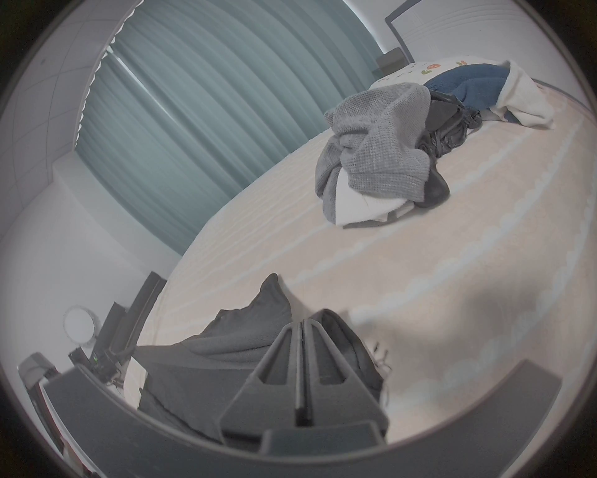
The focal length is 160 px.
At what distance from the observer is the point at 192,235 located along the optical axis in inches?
75.44

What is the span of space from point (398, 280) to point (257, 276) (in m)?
0.224

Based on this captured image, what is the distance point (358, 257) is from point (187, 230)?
2.271 m

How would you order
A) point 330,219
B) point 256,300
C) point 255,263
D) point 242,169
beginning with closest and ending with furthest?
1. point 256,300
2. point 330,219
3. point 255,263
4. point 242,169

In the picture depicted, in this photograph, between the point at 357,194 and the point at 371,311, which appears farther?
the point at 357,194

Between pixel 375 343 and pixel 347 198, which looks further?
pixel 347 198

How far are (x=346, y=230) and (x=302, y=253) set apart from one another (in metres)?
0.074

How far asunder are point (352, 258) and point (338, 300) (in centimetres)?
5.3

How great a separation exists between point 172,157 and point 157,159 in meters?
0.207

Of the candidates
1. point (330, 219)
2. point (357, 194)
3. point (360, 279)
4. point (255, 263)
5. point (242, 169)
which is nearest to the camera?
point (360, 279)

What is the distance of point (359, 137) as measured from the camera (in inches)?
6.82

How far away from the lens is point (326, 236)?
0.236 meters

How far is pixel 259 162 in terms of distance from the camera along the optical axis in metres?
1.324

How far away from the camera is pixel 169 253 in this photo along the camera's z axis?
206.8cm

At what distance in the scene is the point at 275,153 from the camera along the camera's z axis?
1.276m

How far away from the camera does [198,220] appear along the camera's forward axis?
69.09 inches

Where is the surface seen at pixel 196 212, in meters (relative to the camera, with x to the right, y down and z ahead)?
(-1.174, -0.312, 1.673)

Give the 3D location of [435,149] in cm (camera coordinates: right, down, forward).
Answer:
(20.9, -13.6, 17.9)

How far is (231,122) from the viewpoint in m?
1.094

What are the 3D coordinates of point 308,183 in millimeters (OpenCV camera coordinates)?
(30, -151, 427)

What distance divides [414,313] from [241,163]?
1551 mm

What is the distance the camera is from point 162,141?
1.123 metres

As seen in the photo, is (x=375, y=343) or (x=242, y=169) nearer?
(x=375, y=343)
